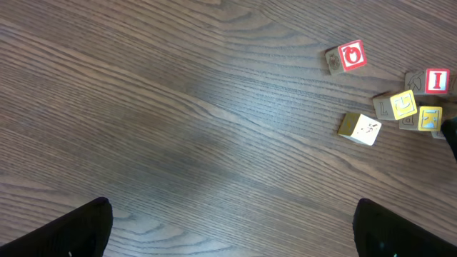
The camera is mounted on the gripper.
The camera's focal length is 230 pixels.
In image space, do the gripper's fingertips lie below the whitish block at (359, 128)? yes
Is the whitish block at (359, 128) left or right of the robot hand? right
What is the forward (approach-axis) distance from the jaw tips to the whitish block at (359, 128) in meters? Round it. 0.17
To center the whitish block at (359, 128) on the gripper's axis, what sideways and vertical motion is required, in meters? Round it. 0.15 to the right; 0.05 down
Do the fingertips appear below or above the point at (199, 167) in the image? below
